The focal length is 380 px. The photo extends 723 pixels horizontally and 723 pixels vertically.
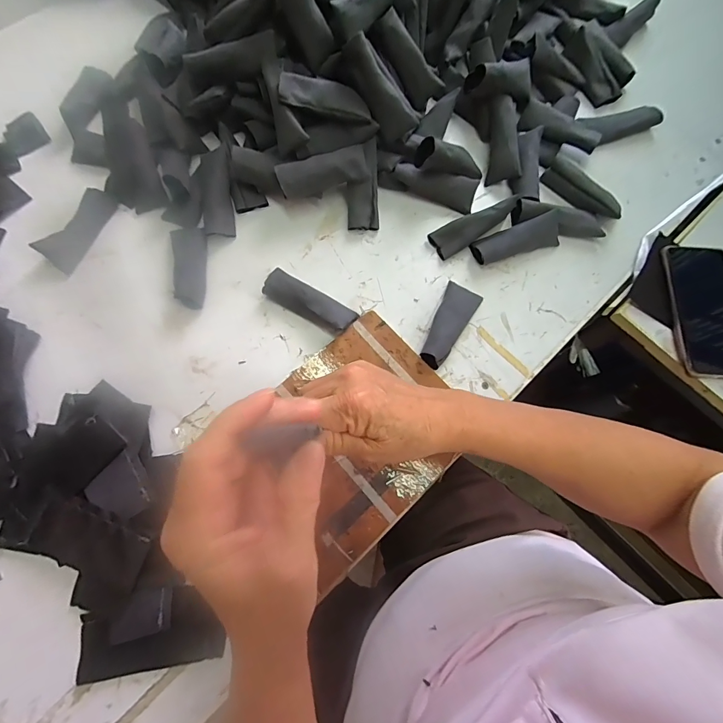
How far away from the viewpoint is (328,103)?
16.63 inches

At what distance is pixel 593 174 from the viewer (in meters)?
0.504

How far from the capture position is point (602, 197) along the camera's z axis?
0.462m

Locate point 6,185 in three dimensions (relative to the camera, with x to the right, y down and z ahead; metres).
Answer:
(-0.444, -0.220, 0.472)

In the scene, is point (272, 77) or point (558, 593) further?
point (272, 77)

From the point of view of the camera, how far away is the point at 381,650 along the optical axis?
1.115ft

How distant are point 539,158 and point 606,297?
19.8 centimetres

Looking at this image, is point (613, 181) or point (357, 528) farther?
point (613, 181)

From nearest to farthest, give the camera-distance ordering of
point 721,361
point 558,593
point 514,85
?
point 558,593 < point 514,85 < point 721,361

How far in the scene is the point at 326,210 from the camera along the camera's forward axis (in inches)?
18.66

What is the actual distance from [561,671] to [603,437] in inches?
5.67

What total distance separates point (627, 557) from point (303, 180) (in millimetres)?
557

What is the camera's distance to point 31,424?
15.27 inches

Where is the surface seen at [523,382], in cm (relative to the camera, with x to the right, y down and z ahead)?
(18.1, 2.3, 42.0)

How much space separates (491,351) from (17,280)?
55.4cm

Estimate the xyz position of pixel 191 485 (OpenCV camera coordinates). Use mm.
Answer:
(-70, 51, 155)

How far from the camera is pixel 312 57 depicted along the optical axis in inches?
17.14

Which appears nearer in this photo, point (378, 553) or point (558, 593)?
point (558, 593)

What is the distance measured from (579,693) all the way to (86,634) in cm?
39.3

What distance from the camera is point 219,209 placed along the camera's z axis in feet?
1.464

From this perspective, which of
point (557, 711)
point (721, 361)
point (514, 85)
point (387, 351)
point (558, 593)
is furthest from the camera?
point (721, 361)

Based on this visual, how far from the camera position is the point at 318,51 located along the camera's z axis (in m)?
0.432

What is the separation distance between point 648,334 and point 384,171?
367 mm
